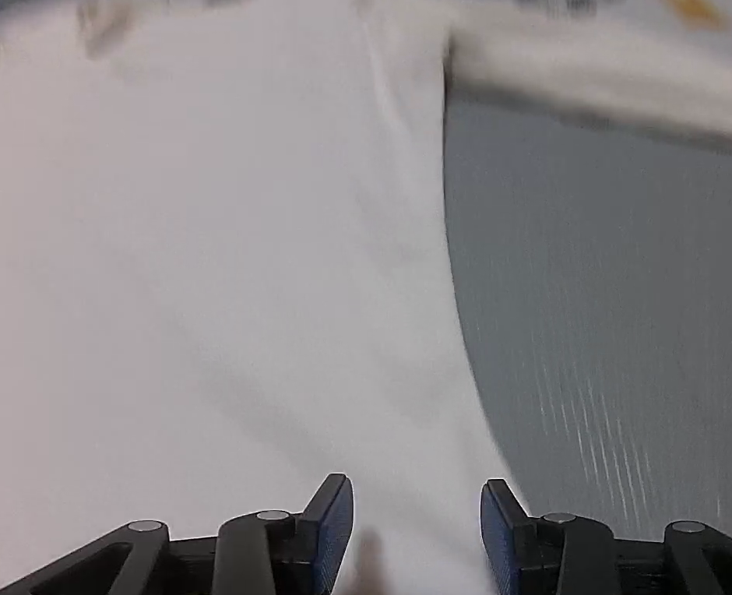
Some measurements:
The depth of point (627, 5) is 42.9 cm.
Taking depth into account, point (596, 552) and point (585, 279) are 18.6 cm apart.
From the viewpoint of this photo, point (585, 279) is 24.7 cm away.
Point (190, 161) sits 31.2 cm from the camera.
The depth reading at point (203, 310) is 24.9 cm.
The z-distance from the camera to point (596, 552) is 7.9 cm.
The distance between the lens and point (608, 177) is 28.9 cm.
